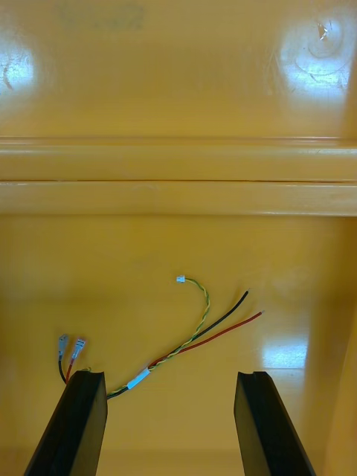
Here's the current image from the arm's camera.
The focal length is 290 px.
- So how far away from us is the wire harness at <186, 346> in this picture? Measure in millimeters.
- 228 mm
